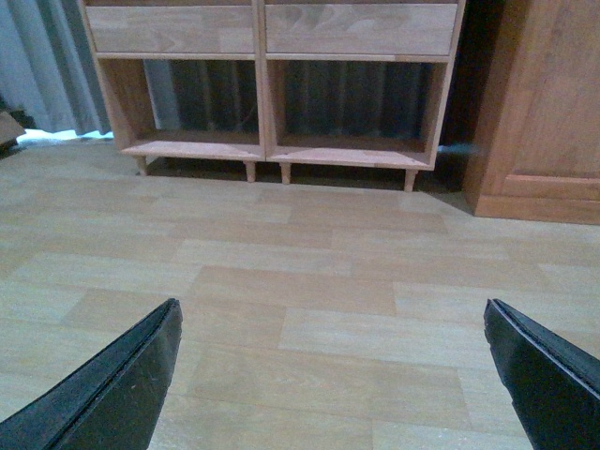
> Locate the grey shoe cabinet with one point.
Not in view
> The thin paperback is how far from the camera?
Thin paperback not found
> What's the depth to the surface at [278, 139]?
About 151.2 cm
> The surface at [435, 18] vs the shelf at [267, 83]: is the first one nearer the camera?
Yes
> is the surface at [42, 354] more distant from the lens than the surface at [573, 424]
Yes
